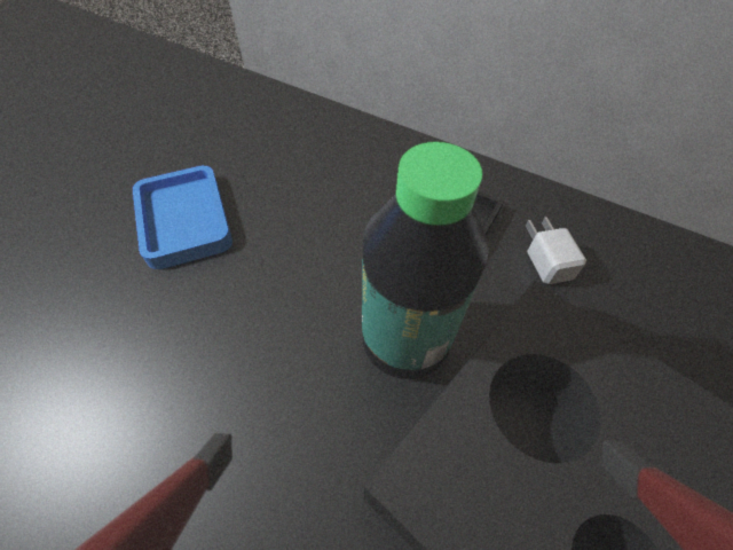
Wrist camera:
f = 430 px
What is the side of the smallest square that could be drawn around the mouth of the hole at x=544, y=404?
5 cm
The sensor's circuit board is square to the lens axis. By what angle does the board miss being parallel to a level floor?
34°
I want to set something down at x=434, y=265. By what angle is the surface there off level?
62°
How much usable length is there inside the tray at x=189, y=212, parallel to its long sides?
7 cm
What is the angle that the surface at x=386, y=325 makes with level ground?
90°
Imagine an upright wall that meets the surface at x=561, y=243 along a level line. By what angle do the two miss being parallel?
90°
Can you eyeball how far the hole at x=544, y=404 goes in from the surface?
4 cm
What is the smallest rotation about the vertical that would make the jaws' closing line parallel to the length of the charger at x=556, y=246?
77°
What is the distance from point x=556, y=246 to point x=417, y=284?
15 cm
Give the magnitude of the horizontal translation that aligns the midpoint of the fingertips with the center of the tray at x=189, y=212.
24 cm
